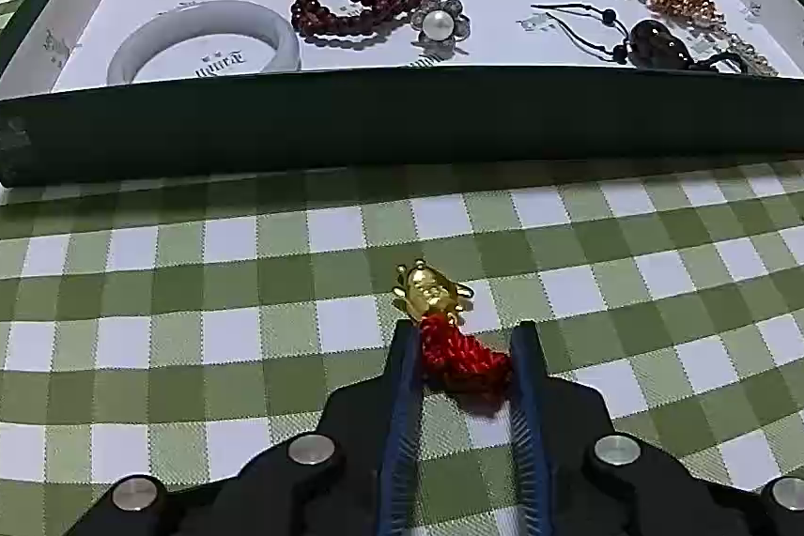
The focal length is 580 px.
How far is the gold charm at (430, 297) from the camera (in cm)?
14.1
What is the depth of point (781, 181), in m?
0.187
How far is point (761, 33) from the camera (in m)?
0.258
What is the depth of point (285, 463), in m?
0.073
